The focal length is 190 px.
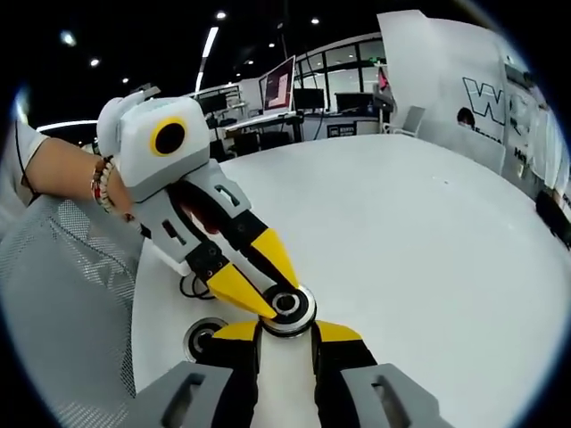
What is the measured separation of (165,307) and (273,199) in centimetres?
21.2

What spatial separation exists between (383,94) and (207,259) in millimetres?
2432

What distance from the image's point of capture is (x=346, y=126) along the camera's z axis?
178.2cm

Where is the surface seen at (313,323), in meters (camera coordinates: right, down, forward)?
(0.017, 0.064, 0.113)

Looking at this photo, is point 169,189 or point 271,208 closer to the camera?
point 169,189

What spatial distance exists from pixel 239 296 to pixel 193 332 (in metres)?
0.049

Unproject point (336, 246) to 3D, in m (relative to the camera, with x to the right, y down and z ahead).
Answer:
(0.052, 0.021, 0.194)

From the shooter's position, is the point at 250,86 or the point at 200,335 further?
the point at 250,86

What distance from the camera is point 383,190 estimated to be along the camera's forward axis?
0.286 m

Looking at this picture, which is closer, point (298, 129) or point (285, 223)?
point (285, 223)

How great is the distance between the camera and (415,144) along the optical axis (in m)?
0.608

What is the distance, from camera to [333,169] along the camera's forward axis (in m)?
0.371

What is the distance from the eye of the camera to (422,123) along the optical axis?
1.341 meters

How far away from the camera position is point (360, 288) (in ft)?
0.491

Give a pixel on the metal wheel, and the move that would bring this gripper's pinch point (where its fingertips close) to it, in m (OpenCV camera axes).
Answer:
(287, 305), offset (-0.004, -0.007, -0.001)

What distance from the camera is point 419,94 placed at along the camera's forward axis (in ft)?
4.136

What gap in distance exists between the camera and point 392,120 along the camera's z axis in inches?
68.45

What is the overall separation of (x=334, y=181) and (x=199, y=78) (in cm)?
459.8
